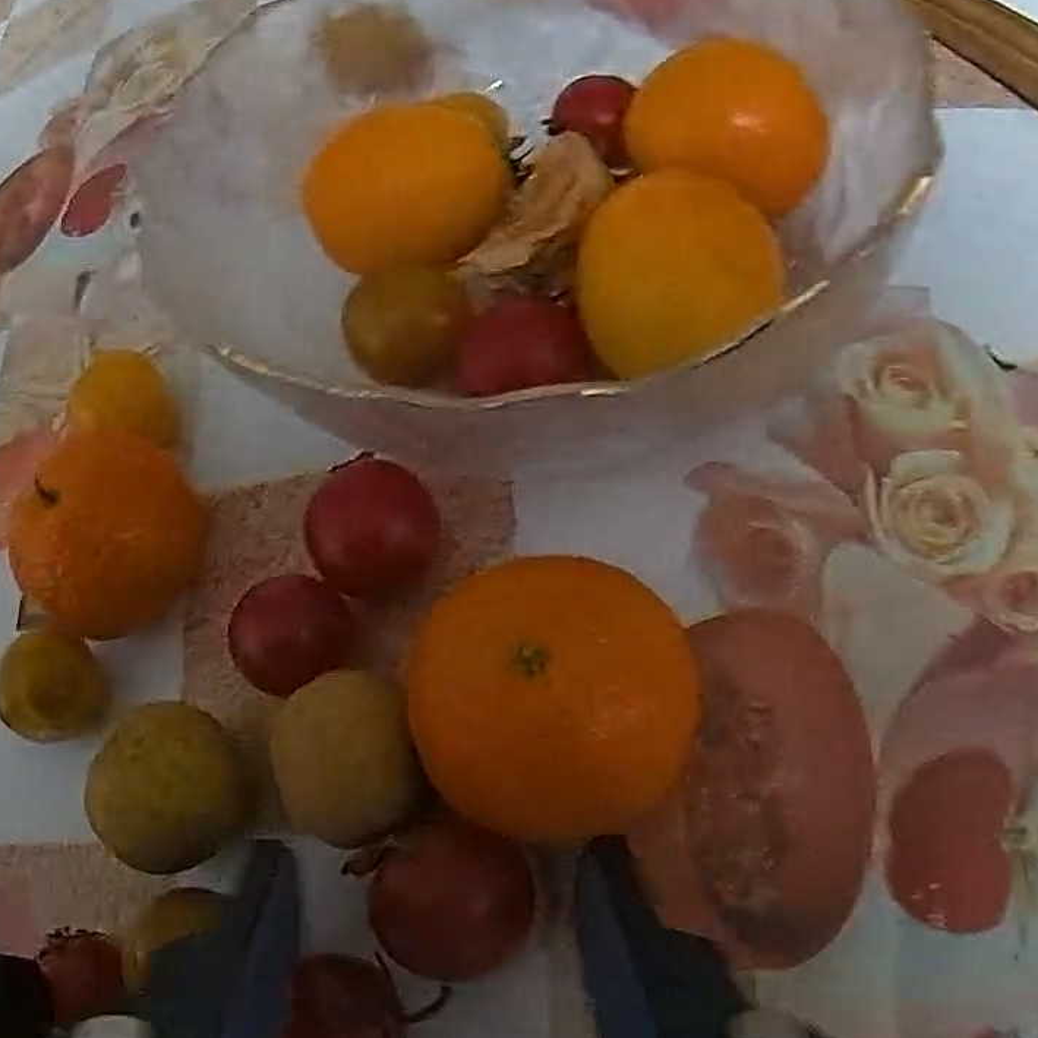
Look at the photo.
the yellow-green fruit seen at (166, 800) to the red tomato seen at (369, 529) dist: 5.2 centimeters.
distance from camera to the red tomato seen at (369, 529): 13.7 centimeters.
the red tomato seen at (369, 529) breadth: 2.1 centimeters.
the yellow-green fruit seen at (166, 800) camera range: 13.1 centimeters.
